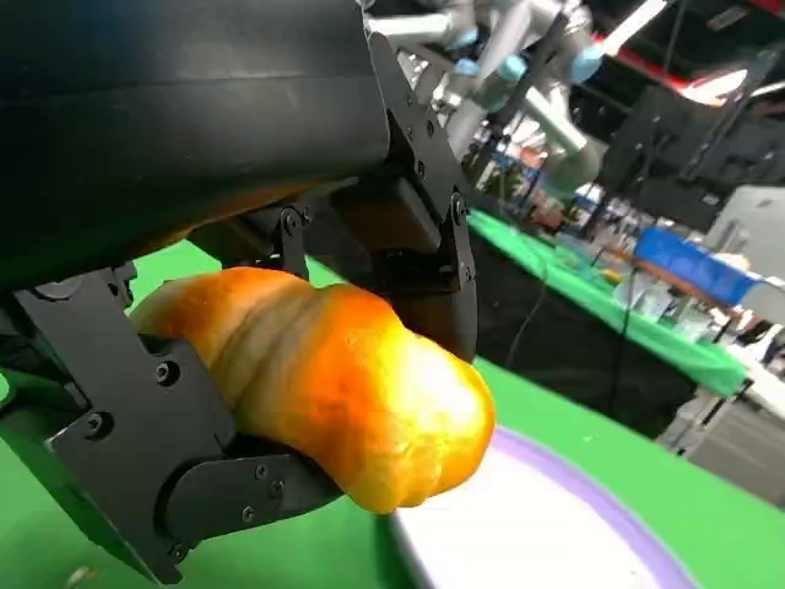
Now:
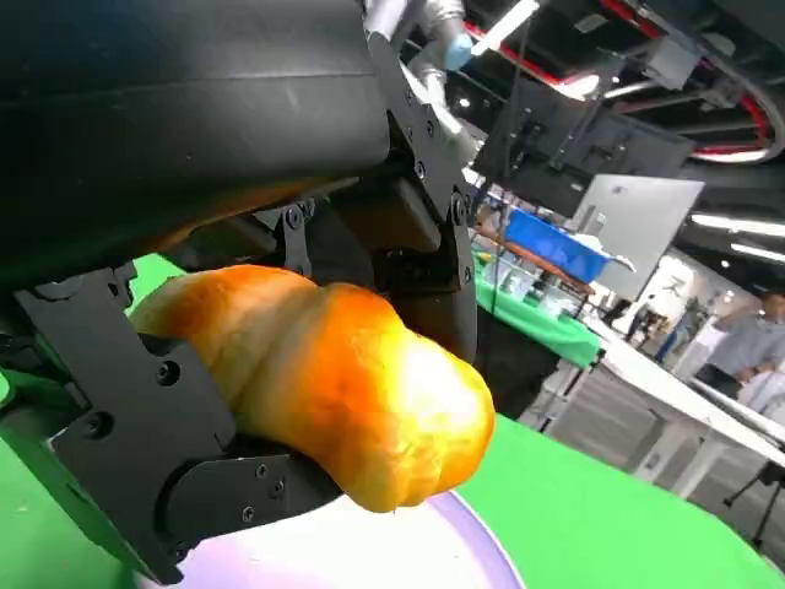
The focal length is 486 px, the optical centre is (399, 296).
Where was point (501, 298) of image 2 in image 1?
[633, 319]
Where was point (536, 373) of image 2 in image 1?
[671, 399]
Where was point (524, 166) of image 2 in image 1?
[650, 178]
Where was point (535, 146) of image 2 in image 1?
[663, 157]
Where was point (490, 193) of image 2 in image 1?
[610, 208]
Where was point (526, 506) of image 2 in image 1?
[689, 536]
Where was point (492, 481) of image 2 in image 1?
[650, 506]
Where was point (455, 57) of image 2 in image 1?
[582, 69]
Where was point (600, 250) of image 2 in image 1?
[747, 271]
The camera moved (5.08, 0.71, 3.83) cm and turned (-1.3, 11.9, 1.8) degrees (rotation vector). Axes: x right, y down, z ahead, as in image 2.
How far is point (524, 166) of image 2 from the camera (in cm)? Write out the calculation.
In image 1: (650, 178)
Lens distortion: small
With the camera's turn undone = (650, 178) rotated by (1.3, -11.9, -1.8) degrees = (530, 170)
Shift in x = 530 − 524 = 6 px, too small to triangulate
Depth ≈ 245.9 cm
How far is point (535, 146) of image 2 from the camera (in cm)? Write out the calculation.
In image 1: (663, 157)
Lens distortion: small
With the camera's turn undone = (663, 157) rotated by (1.3, -11.9, -1.8) degrees = (541, 151)
Shift in x = 541 − 535 = 6 px, too small to triangulate
Depth ≈ 241.2 cm
